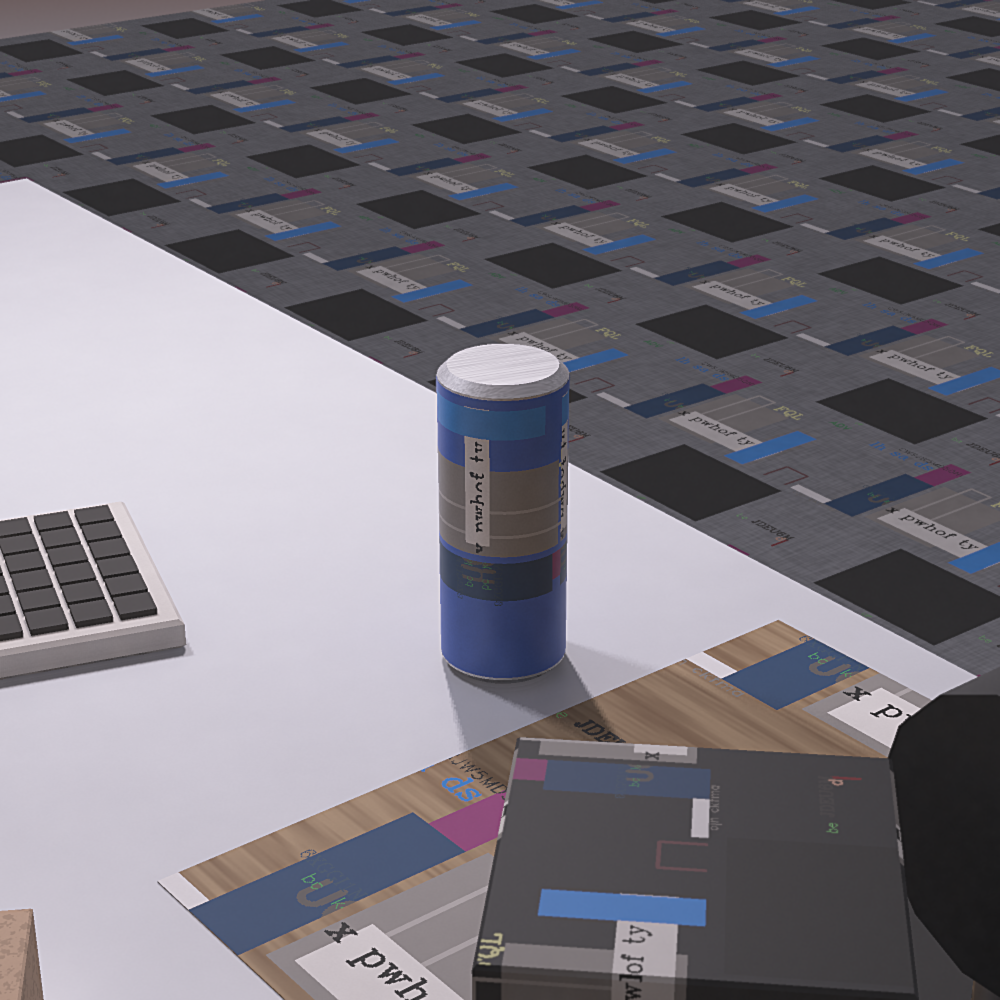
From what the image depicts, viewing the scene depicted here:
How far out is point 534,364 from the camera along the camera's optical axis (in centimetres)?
82.2

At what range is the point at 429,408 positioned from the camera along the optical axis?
1.13 m

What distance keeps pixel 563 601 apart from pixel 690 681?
0.205 feet

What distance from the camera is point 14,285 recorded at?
4.308 ft

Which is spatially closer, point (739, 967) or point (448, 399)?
point (739, 967)

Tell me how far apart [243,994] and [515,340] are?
2503 mm

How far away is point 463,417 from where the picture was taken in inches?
31.87

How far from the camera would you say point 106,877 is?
29.02 inches

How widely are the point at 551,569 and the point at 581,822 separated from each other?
454mm

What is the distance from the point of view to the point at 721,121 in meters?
4.30

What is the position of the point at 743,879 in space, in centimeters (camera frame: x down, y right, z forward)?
(6.9, 4.4, 37.3)

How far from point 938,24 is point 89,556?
454.8 centimetres

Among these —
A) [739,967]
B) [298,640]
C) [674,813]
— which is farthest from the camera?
[298,640]

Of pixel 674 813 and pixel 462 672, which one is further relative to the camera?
pixel 462 672

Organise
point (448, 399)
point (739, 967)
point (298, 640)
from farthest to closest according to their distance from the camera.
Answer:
point (298, 640)
point (448, 399)
point (739, 967)

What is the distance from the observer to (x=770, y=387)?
2971mm

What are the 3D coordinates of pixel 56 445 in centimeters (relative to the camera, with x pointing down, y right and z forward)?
(-2.9, -23.3, 108.4)

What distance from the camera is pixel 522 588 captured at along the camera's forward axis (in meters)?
0.84

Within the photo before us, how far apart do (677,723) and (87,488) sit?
1.179 feet

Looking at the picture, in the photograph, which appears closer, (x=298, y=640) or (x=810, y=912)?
(x=810, y=912)

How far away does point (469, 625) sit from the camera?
33.39 inches

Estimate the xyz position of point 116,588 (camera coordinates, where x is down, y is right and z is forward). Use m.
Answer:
(0.039, -0.168, 0.901)

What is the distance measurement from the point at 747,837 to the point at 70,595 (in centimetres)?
56.1
